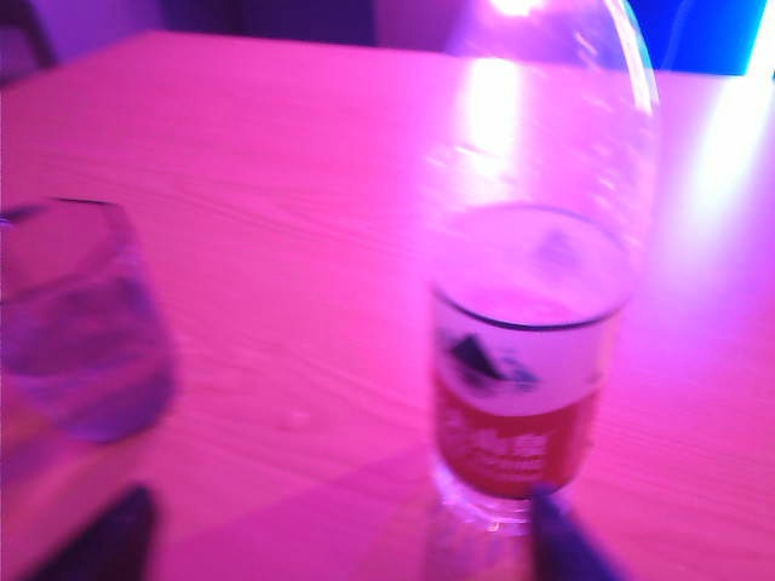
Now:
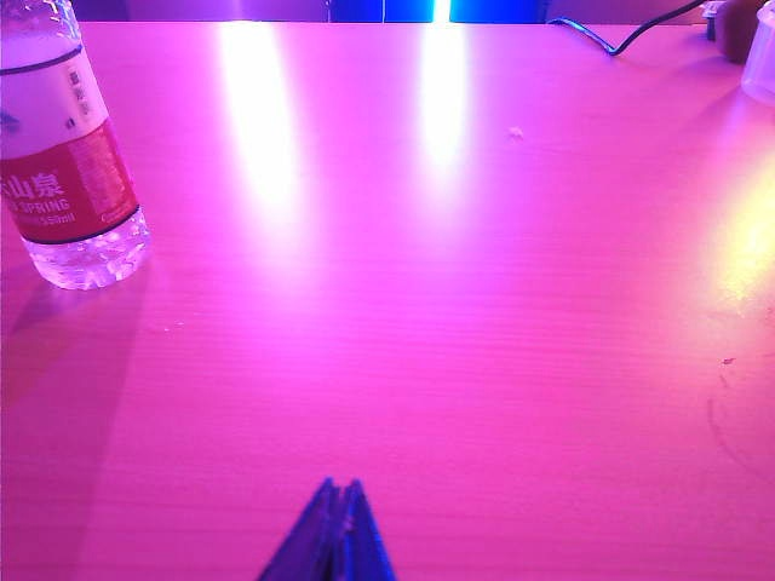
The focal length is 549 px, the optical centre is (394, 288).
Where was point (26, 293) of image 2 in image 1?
[416, 515]
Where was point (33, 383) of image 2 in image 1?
out of view
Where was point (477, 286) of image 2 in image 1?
out of view
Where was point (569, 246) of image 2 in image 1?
out of view
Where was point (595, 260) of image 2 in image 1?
out of view
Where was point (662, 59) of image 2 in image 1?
out of view
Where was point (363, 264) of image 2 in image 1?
out of view
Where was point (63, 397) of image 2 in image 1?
out of view
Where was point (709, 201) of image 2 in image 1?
out of view
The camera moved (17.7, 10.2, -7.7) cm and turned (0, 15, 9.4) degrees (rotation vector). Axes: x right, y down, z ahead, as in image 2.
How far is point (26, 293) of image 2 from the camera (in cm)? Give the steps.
In image 1: (416, 515)
Lens distortion: small
Corrected for the turn = (416, 515) rotated by (0, -15, -9.4) degrees = (309, 524)
Shift in x = 309 − 26 = 283 px
Pixels from centre = 309 − 394 = -85 px
Depth = (focal length × move right − pixels from centre × move ahead) / shift = (549 × 17.7 − (-85) × (-7.7)) / 283 = (9717.3 − 654.5) / 283 = 9062.8 / 283 = 32.0 cm
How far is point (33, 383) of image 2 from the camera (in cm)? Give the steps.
In image 1: out of view, so can't triangulate
Depth ≈ 26.6 cm
